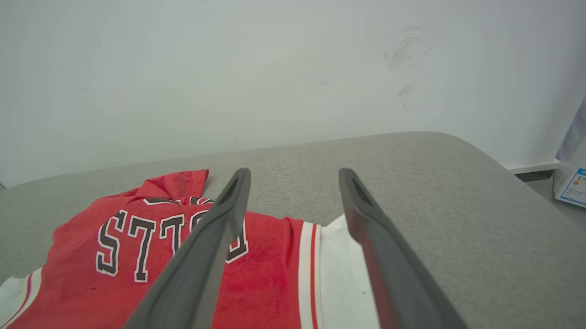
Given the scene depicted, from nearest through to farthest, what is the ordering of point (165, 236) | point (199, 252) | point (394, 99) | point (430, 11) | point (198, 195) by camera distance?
point (199, 252), point (165, 236), point (198, 195), point (430, 11), point (394, 99)

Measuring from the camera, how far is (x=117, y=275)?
0.21 m

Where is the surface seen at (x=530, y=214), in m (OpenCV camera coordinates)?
(0.264, 0.058, 0.232)

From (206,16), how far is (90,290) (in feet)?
1.79

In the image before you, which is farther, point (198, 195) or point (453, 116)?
point (453, 116)

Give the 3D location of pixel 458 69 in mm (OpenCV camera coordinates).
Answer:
(421, -235, 545)

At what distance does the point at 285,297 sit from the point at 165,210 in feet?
0.51

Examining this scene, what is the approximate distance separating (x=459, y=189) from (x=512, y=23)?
516 millimetres

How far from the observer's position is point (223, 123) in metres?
0.63

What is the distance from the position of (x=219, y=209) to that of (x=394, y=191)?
0.26 metres

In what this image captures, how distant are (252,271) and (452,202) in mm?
242

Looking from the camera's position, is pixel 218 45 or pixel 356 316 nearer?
pixel 356 316

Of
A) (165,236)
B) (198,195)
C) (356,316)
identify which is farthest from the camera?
(198,195)

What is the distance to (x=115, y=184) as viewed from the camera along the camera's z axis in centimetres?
41.1

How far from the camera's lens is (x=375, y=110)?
606 mm

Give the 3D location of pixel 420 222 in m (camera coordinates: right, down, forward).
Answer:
(0.143, 0.067, 0.243)

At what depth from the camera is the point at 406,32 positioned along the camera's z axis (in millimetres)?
510

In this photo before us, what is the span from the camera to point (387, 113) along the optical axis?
60.9 centimetres

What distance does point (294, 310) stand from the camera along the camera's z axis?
183mm

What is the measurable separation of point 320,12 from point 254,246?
51.3 centimetres

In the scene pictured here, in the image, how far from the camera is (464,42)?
51.6 cm

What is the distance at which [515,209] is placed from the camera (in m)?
0.24
